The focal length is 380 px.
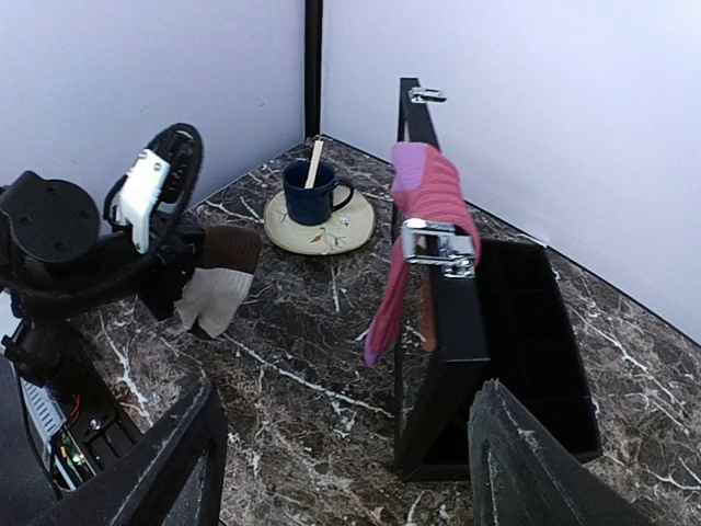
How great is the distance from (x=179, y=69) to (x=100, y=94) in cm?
15.3

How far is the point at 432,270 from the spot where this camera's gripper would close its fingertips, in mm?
130

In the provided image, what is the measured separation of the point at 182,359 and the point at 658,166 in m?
0.81

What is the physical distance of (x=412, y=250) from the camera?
0.653ft

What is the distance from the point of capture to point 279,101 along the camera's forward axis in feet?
2.65

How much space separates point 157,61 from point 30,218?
1.637ft

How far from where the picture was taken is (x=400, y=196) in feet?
0.83

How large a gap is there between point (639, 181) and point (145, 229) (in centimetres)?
71.5

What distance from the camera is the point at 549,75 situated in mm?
508

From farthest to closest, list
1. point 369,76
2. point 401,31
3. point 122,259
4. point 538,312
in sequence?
point 369,76, point 401,31, point 538,312, point 122,259

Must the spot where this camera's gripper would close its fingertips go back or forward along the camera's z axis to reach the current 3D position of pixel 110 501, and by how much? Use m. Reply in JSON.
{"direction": "back", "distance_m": 0.035}

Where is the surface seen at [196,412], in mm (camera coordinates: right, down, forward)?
(-32, 33, 75)

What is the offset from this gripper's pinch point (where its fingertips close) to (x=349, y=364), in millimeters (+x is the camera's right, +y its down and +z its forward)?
(13, 106, 415)

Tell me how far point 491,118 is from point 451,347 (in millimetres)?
604

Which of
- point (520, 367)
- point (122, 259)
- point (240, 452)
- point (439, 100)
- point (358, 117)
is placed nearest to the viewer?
point (122, 259)

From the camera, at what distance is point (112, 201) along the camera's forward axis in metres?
0.26

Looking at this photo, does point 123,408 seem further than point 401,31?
No

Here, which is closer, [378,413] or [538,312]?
[378,413]

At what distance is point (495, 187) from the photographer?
2.316 feet

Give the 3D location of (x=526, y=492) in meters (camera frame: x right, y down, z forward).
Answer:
(0.040, 0.049, 0.063)

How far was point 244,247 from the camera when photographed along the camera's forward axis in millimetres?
368

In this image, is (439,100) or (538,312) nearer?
(439,100)

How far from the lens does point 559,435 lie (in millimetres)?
374

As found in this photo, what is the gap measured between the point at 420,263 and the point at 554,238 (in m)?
0.62

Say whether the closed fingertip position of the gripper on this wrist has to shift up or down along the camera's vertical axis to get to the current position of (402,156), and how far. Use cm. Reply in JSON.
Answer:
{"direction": "up", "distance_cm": 10.6}

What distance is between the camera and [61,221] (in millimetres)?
172

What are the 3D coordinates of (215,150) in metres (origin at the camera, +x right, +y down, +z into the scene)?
(-0.262, -0.238, 0.737)
